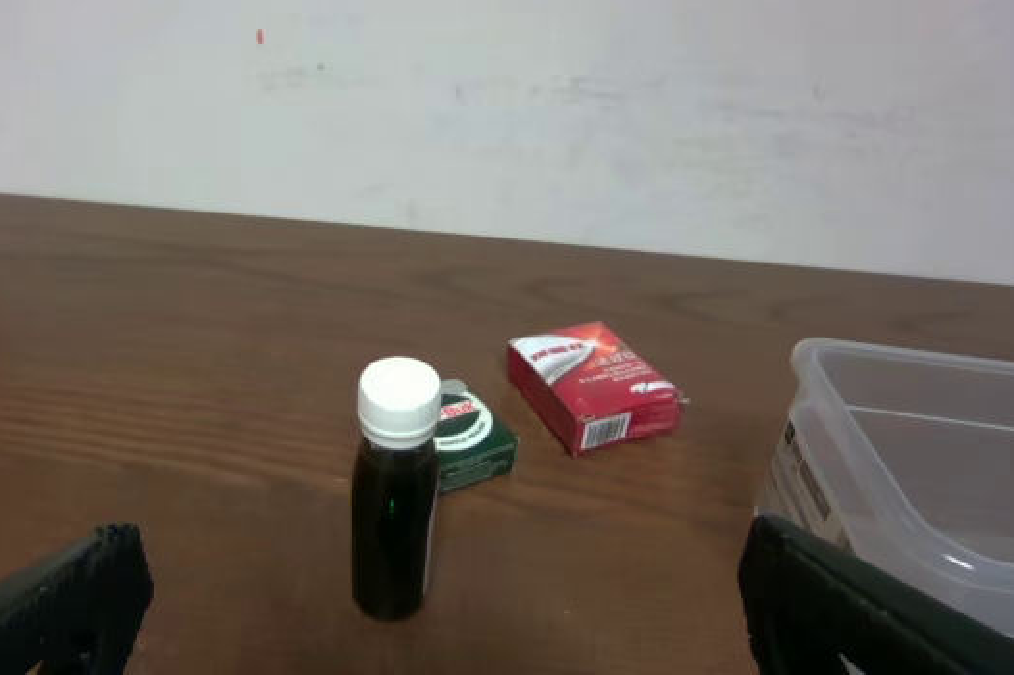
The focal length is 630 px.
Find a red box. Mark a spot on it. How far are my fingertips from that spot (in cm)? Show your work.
Where the fingertips would meet: at (422, 550), depth ≈ 9.5 cm
Red box: at (603, 397), depth ≈ 35.2 cm
Ahead = object depth - fingertip depth = 35.2 - 9.5 = 25.7 cm
Right of the fingertips ≈ 9.9 cm
Down from the fingertips ≈ 0.4 cm
Total distance = √(ahead² + right² + down²) = √(25.7² + 9.9² + 0.4²) = 27.5 cm
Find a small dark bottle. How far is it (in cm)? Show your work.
Location: (397, 389)
Edge pixels: (352, 487), (435, 489)
Apparent span = √((435 - 352)² + (489 - 487)²) = 83 px
True span ≈ 3.0 cm
Depth = focal length · true span / apparent span = 630 · 3.0 / 83 = 22.8 cm
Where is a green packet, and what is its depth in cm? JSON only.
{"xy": [474, 441], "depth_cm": 32.4}
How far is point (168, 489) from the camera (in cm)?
31.7
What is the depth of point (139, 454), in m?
0.336
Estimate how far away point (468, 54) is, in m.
0.526
